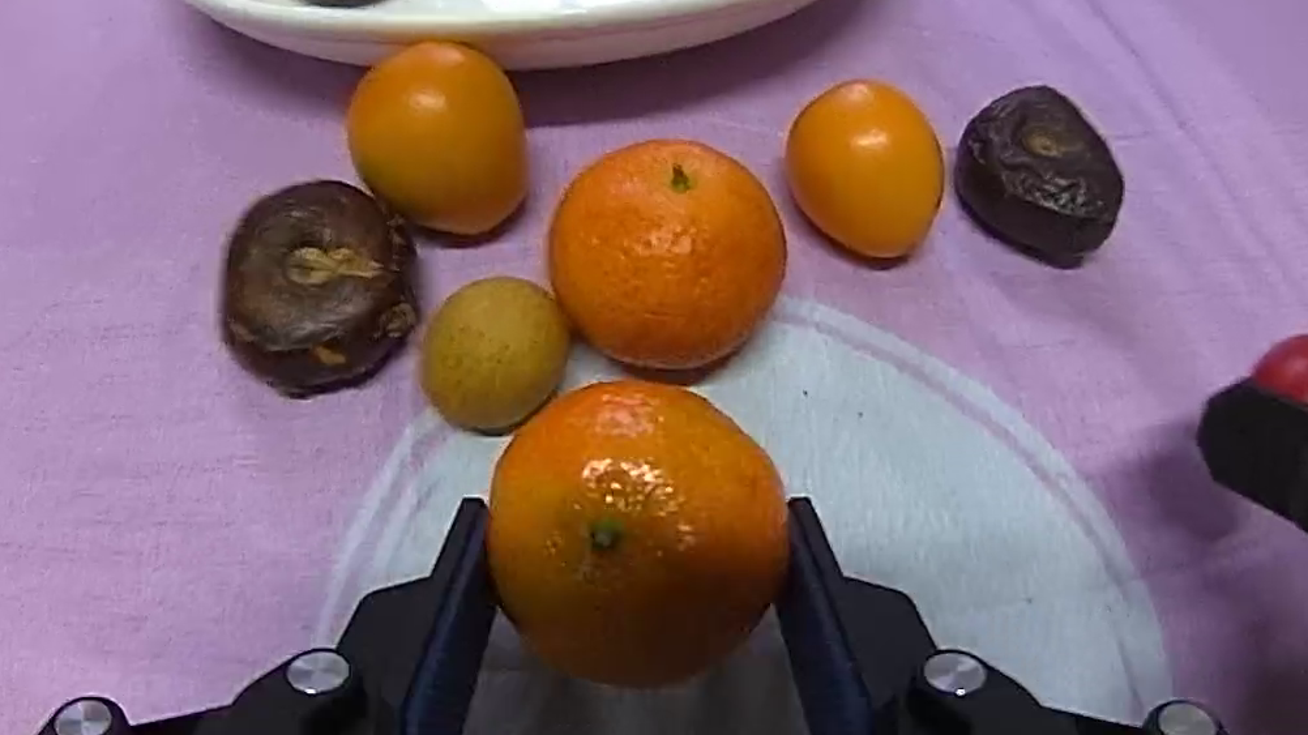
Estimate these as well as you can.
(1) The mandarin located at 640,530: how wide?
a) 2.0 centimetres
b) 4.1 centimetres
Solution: b
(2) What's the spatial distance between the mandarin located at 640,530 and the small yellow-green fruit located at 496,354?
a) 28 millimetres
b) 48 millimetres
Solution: b
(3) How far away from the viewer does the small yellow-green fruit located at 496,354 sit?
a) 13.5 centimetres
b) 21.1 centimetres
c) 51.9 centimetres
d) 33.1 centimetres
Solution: a
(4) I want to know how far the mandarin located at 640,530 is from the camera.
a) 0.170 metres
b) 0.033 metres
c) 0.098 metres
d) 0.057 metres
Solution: c
